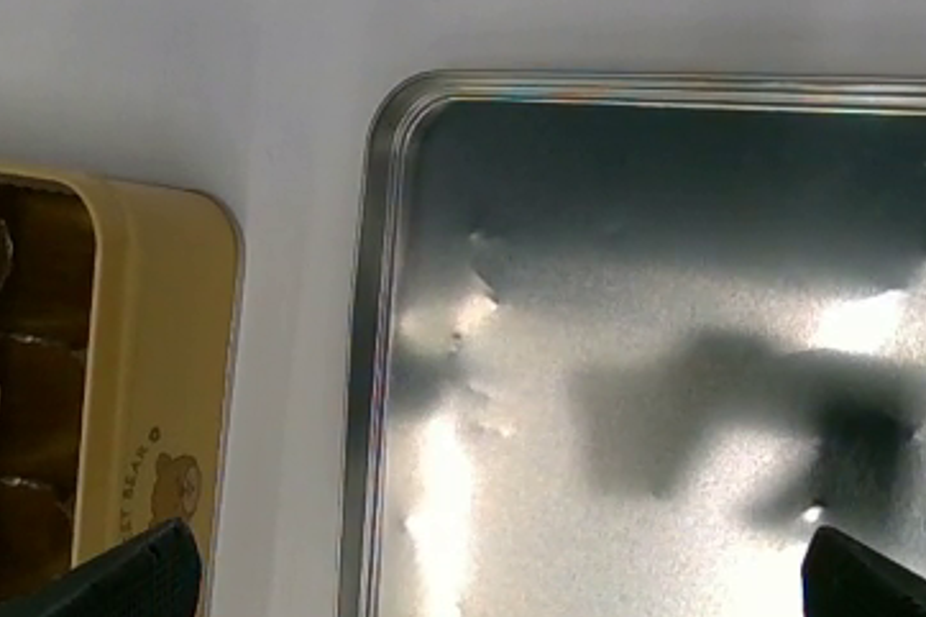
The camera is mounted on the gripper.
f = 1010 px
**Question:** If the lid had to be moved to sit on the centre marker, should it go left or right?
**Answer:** left

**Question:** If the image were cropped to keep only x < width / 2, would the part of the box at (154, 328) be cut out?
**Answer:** no

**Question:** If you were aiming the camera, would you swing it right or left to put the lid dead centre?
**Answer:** right

